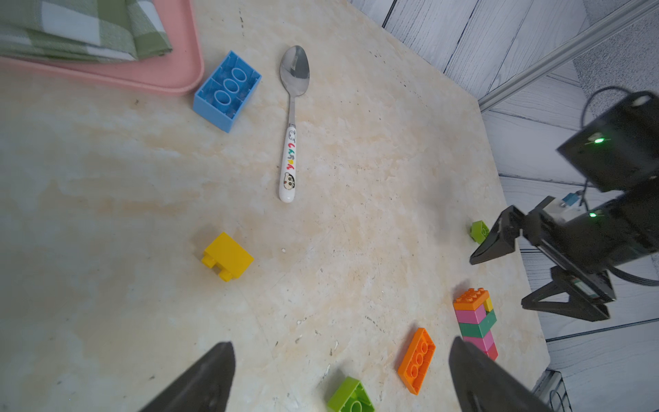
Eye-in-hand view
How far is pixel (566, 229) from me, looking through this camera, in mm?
About 245 mm.
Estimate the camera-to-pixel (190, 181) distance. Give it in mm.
About 189 mm from the camera.
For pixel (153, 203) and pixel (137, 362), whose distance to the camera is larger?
Farther: pixel (153, 203)
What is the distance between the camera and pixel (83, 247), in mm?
It's about 144 mm away.
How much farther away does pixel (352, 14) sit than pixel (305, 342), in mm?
196 mm.
